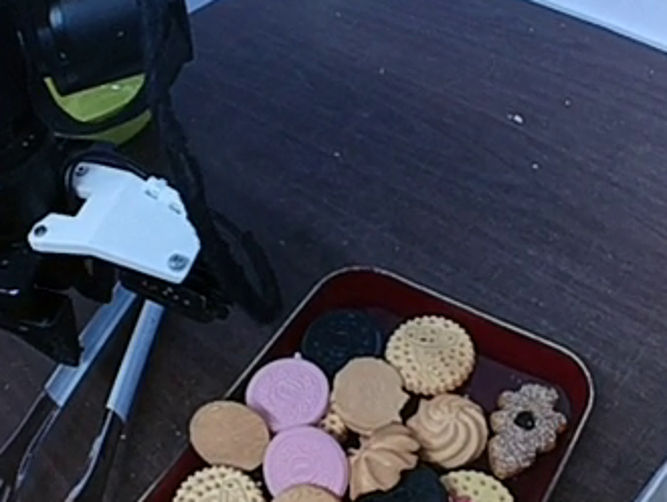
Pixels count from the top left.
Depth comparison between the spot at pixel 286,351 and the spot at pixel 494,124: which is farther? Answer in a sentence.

The spot at pixel 494,124 is the more distant one.

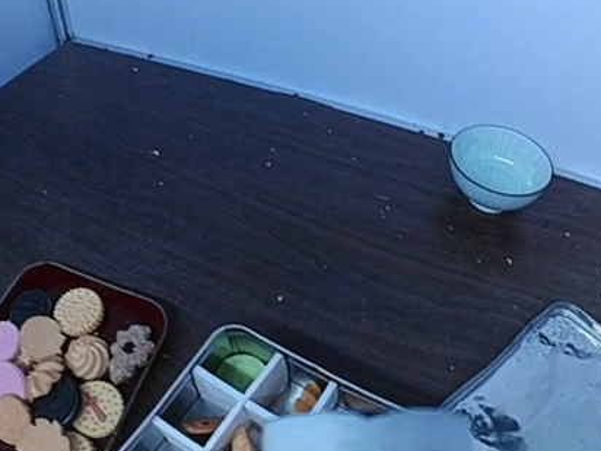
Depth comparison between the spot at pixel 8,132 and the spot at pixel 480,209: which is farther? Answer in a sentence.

The spot at pixel 8,132 is the more distant one.

